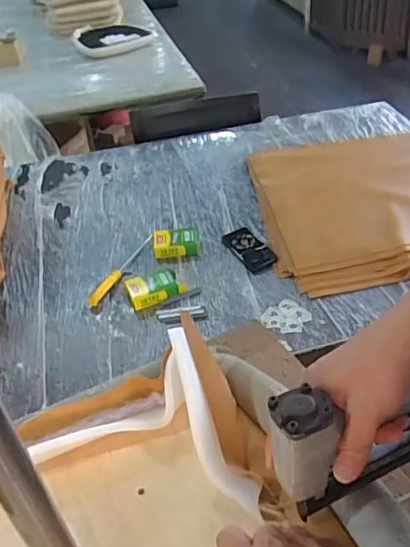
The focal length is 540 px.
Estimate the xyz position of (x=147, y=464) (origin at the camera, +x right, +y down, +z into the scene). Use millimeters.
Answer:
(-60, 203, 589)

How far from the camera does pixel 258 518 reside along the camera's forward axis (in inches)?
20.51

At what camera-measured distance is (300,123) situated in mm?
1881

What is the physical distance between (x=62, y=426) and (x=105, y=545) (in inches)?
5.44

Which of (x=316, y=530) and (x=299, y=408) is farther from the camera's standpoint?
(x=316, y=530)

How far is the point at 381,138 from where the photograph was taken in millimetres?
1710

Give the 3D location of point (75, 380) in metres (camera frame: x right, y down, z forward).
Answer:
(-0.257, 0.213, 1.107)

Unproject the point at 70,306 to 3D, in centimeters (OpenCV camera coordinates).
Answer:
(-31.4, 7.5, 129.8)

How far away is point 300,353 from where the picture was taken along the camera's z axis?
1.115 m

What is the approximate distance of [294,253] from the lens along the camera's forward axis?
52.56 inches

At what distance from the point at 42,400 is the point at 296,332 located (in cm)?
53.4

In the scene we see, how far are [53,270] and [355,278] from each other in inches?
29.37

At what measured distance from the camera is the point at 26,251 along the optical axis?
148.6 cm

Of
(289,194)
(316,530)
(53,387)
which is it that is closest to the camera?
(316,530)

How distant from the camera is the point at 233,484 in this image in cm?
54.4

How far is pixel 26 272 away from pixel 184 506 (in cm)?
99.2

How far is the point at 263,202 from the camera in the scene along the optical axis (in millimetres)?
1512

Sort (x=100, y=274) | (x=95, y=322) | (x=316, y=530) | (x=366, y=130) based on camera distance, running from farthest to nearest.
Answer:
(x=366, y=130) > (x=100, y=274) > (x=95, y=322) > (x=316, y=530)

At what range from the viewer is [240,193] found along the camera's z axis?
1596 mm

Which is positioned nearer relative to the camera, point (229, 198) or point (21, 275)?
point (21, 275)

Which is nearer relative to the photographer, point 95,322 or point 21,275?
point 95,322

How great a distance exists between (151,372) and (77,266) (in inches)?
32.43

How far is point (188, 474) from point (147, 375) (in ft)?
0.390
